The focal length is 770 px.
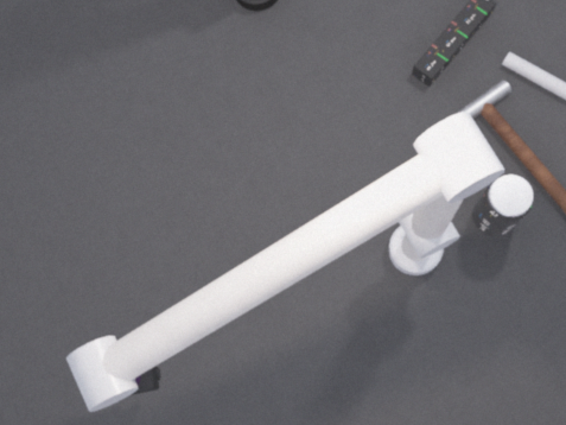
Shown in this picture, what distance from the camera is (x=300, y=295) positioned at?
4.449 feet

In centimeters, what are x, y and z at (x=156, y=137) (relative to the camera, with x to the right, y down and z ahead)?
(-23.9, -14.1, 144.5)

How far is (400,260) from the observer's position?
4.351 feet

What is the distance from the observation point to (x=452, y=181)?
828 millimetres

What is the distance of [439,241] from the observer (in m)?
1.15

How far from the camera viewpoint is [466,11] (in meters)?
1.43

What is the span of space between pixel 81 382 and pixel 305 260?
0.33m

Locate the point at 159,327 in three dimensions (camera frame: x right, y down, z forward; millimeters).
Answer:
(-151, 140, 937)

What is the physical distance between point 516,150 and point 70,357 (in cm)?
84.4

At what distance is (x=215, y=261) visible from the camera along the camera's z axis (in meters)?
1.38

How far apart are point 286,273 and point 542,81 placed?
0.75 m

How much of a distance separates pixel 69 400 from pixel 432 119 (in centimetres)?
82.0

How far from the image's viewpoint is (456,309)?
133.6 cm

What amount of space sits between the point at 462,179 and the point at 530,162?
600mm

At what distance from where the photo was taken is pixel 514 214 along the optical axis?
1234 millimetres

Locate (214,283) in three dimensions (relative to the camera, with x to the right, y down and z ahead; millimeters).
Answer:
(-83, 85, 928)

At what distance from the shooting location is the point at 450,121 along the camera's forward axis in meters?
0.83
